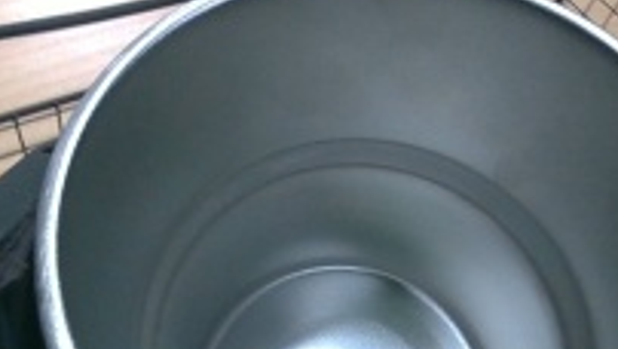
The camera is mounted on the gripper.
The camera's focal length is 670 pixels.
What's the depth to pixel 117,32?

35.7 cm.

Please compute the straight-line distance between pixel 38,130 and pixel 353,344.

24.0 cm.

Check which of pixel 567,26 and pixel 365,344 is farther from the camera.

Pixel 365,344.

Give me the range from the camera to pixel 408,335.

11.8 cm.

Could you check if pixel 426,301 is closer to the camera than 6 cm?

No.

